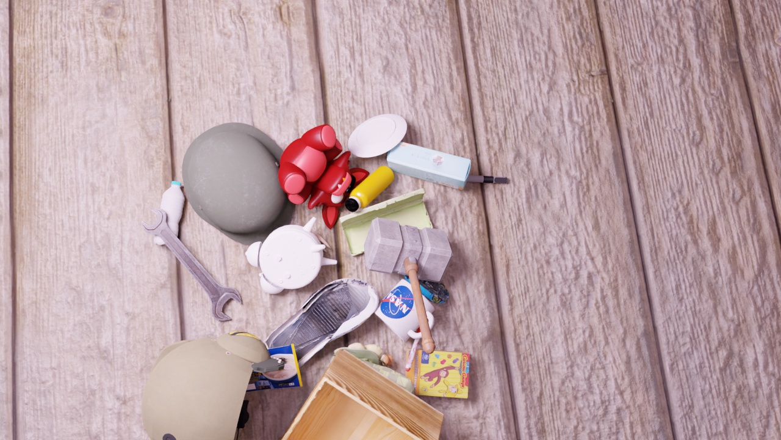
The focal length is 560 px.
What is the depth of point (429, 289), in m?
1.162
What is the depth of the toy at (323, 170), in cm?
114.1
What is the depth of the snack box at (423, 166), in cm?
119.1
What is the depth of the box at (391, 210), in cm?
117.6
